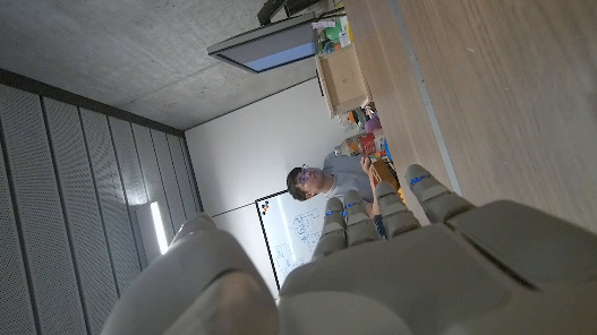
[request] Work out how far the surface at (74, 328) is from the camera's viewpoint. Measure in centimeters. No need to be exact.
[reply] 117 cm
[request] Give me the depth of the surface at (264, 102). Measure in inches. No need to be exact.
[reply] 98 in
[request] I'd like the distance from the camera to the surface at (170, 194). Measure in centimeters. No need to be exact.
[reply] 212 cm
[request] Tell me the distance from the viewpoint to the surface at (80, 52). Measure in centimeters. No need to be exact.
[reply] 132 cm
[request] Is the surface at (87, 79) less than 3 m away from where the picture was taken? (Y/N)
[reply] Y
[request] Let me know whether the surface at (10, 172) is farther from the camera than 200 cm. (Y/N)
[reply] N
